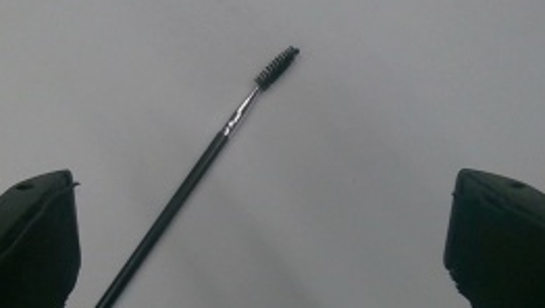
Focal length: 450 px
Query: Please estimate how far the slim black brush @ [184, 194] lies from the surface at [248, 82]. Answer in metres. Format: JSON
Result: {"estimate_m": 0.064}
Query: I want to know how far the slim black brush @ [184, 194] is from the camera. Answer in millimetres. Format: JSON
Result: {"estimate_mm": 202}
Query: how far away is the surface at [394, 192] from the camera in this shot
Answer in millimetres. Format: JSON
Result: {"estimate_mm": 220}
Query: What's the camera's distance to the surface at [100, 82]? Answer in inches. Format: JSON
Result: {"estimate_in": 8.3}
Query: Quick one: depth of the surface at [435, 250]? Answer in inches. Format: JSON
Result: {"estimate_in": 8.5}
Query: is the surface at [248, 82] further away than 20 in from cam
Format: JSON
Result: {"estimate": false}
